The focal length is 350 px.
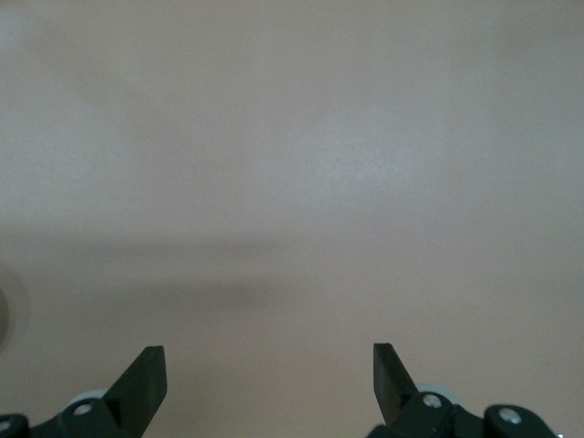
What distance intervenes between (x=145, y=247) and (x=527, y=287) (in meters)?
0.662

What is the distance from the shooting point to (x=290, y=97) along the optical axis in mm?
583

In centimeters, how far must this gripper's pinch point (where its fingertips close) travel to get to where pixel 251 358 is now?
49.4

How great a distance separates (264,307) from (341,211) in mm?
212

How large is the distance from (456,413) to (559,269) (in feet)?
2.118

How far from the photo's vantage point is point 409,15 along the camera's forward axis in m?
0.570

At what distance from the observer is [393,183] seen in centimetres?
59.2

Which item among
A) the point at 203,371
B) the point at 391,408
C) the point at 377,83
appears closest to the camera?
the point at 391,408

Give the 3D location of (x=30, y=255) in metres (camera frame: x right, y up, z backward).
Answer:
(-0.459, -0.062, -0.609)

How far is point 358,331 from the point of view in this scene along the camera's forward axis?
0.612 metres

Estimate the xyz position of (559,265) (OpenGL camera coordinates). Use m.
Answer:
(0.455, -0.078, -0.599)

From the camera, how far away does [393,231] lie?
59.8 cm

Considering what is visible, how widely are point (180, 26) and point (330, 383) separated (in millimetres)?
658

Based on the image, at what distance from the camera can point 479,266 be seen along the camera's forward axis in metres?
0.601

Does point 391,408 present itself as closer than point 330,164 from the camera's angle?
Yes

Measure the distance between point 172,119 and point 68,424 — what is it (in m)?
0.559

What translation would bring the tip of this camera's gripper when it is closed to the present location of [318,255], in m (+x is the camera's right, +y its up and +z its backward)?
(0.051, 0.001, -0.439)

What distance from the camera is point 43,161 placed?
1.954ft

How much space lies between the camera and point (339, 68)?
578 millimetres

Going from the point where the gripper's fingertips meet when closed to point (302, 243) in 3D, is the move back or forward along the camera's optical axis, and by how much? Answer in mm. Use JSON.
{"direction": "forward", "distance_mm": 438}

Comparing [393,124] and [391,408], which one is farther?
[393,124]

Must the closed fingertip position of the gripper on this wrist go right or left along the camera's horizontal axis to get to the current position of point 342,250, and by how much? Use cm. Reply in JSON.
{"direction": "right", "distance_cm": 9.3}

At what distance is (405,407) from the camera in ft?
0.347

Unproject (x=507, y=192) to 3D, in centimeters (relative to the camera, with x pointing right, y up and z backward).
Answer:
(36.0, 4.8, -59.1)

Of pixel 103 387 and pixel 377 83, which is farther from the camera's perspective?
pixel 103 387

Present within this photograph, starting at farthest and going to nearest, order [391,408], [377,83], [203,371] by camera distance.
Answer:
[203,371] > [377,83] > [391,408]

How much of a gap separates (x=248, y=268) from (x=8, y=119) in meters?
0.477
